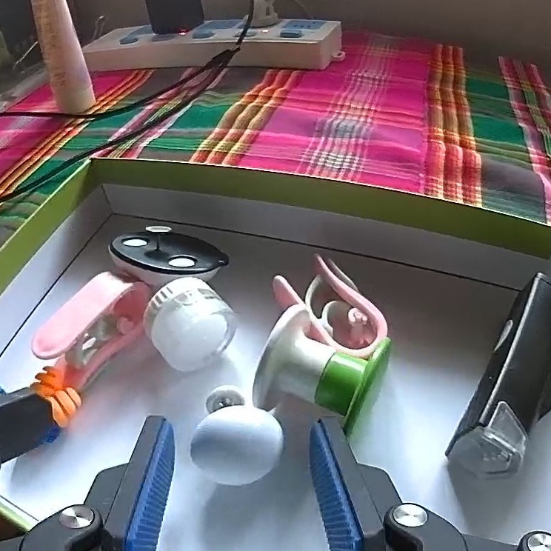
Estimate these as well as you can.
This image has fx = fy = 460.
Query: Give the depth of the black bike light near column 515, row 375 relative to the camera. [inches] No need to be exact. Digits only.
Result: 4
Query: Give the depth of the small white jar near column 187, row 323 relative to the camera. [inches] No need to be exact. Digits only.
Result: 6
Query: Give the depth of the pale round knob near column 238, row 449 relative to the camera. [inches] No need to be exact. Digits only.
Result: 5
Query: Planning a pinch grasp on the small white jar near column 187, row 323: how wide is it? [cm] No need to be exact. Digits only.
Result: 3
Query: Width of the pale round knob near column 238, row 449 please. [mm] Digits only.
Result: 24
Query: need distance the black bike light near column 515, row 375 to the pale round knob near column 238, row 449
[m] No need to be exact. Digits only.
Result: 0.08
